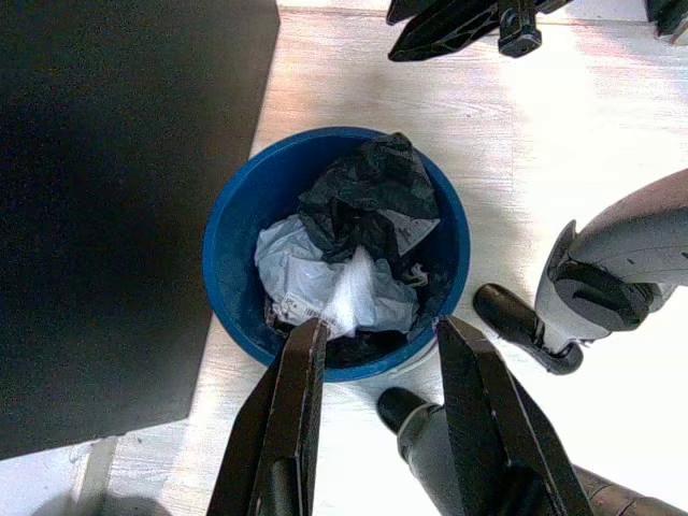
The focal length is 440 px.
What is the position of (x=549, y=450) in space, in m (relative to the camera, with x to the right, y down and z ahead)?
(0.033, 0.032, 0.071)

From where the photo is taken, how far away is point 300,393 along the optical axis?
0.256 ft

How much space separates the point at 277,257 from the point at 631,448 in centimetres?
55.6

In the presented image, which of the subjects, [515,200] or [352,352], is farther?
[515,200]

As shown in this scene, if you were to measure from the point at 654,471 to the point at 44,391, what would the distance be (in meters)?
0.734

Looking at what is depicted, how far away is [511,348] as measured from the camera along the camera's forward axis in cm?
66.7

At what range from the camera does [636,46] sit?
82.1 centimetres

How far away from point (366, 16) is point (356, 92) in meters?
0.182

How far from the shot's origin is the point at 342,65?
0.843 m

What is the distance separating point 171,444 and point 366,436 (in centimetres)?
29.3

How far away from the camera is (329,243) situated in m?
0.563

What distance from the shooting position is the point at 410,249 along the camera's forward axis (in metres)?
0.580

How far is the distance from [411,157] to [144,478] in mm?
598

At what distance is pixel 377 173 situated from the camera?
0.484 m

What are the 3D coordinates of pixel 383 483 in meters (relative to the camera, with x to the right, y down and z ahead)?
(0.051, 0.327, 0.629)

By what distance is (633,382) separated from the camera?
631 millimetres

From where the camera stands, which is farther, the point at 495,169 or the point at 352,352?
the point at 495,169

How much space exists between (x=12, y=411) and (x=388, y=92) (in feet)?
2.373

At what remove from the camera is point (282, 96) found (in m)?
0.832

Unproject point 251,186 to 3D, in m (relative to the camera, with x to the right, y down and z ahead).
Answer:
(-0.114, -0.083, 0.514)

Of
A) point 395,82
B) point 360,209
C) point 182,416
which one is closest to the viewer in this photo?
point 360,209

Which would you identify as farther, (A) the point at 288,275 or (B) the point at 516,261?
(B) the point at 516,261

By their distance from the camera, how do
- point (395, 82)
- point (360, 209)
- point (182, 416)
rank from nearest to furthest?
point (360, 209)
point (182, 416)
point (395, 82)
